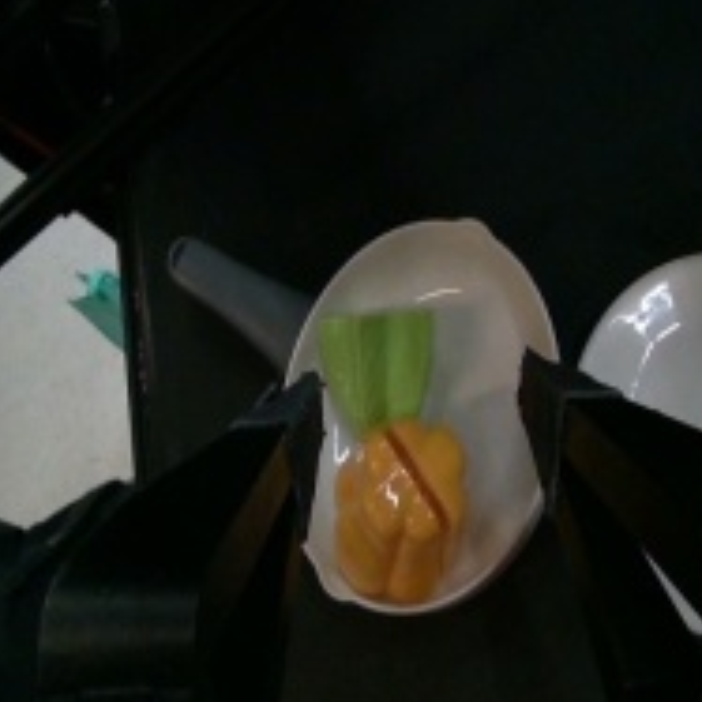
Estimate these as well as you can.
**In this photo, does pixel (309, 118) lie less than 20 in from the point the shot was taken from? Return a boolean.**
true

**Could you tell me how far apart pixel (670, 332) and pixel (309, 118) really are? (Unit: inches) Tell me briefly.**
The segment joining pixel (670, 332) and pixel (309, 118) has a length of 9.9 in.

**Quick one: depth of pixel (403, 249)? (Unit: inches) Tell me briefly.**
Pixel (403, 249) has a depth from the camera of 11.1 in.

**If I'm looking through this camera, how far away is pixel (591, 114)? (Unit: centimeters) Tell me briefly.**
Pixel (591, 114) is at a depth of 29.0 cm.

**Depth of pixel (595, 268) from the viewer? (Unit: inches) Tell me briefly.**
Along the camera's viewing axis, pixel (595, 268) is 10.4 in out.

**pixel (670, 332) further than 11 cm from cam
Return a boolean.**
true

